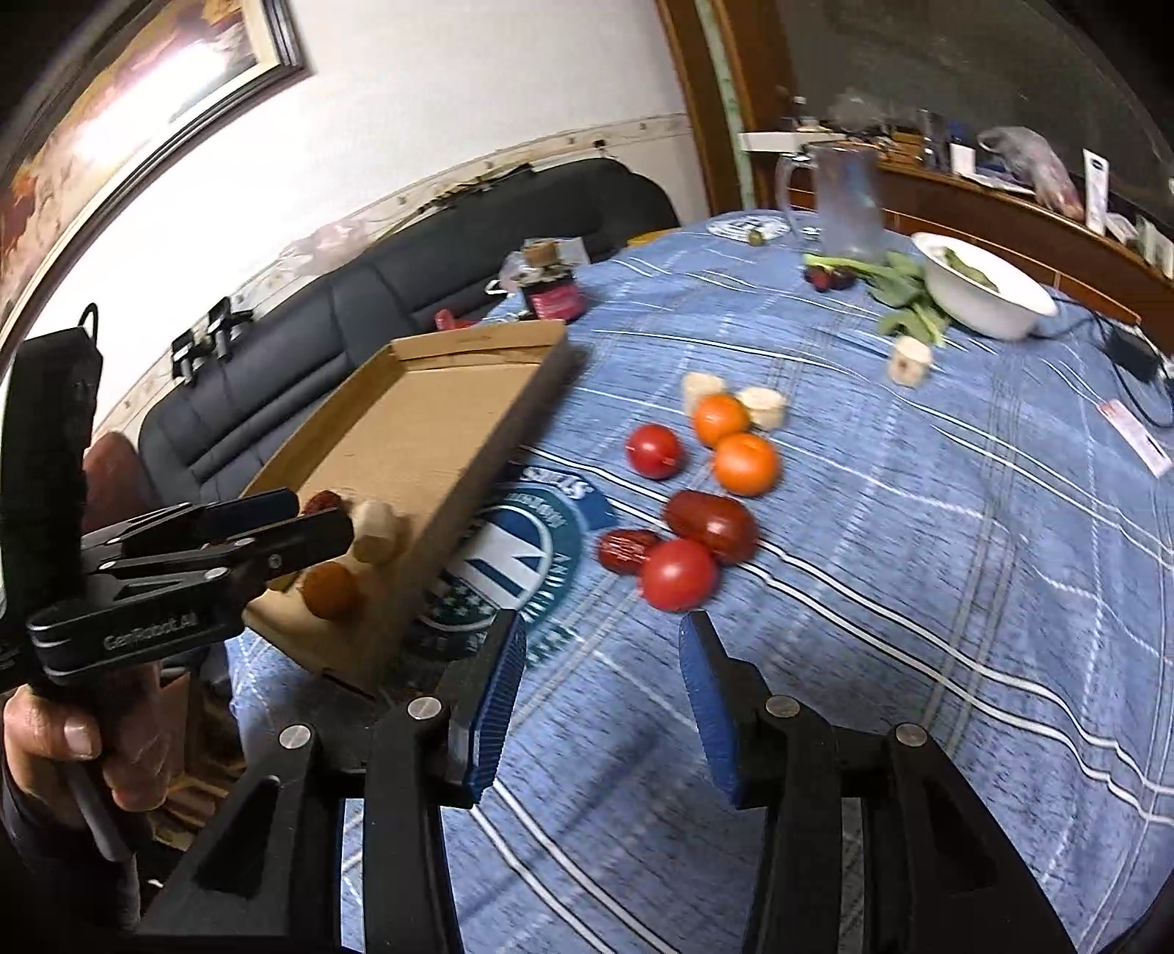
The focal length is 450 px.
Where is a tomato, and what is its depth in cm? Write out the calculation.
Location: (679, 574)
Opposite edges: (640, 575), (718, 575)
Apparent span = 718 − 640 = 78 px
True span ≈ 3.2 cm
Distance from the camera = focal length × true span ÷ apparent span = 450 × 3.2 ÷ 78 = 18.5 cm
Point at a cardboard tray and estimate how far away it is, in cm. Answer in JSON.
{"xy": [422, 428], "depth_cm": 34.1}
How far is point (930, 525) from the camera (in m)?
0.18
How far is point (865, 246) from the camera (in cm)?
36.4
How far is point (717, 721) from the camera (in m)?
0.08
